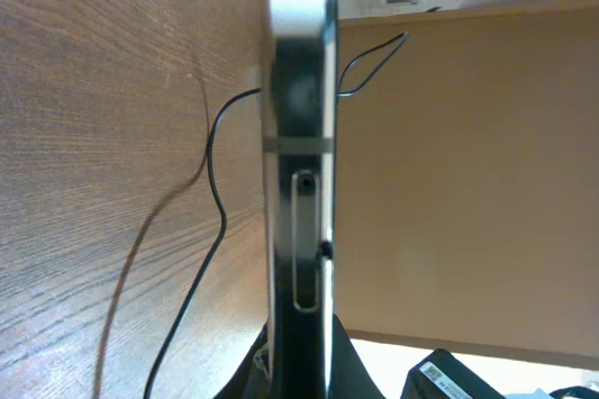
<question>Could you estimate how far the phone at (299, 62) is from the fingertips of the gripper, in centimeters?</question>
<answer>6.8 cm</answer>
